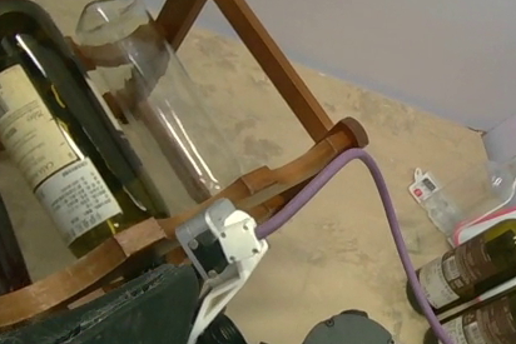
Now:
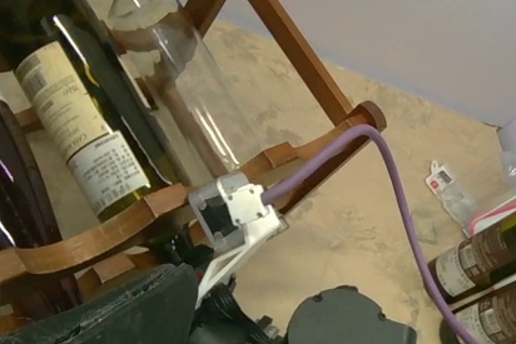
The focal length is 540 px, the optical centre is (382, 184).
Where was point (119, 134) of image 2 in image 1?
[88, 161]
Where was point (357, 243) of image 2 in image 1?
[340, 255]
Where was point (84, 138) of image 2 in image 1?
[51, 166]
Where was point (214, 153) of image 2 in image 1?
[190, 171]
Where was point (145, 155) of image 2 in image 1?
[117, 180]
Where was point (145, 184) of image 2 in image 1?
[118, 212]
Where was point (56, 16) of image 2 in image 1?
[19, 36]
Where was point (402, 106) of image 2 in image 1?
[385, 113]
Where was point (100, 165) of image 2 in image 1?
[69, 194]
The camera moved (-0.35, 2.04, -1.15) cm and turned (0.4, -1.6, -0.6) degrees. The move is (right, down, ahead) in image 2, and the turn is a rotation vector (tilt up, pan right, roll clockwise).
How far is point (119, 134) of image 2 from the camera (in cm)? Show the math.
Match in image 1: (88, 161)
Lens distortion: small
Without the rotation = (88, 161) rotated by (-0.4, 1.6, 0.6) degrees = (108, 162)
Parallax in y = 162 - 134 = 28 px
Pixels from centre = 162 - 184 = -22 px
Depth = (focal length × move down - pixels from centre × move ahead) / parallax = (540 × 2.04 - (-22) × (-1.15)) / 28 = (1101.6 - 25.3) / 28 = 1076.3 / 28 = 38.4 cm
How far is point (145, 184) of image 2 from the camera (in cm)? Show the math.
Match in image 1: (118, 212)
Lens distortion: small
Without the rotation = (118, 212) rotated by (-0.4, 1.6, 0.6) degrees = (136, 213)
Parallax in y = 213 - 184 = 29 px
Pixels from centre = 213 - 184 = 29 px
Depth = (focal length × move down - pixels from centre × move ahead) / parallax = (540 × 2.04 - 29 × (-1.15)) / 29 = (1101.6 - (-33.35)) / 29 = 1134.95 / 29 = 39.1 cm
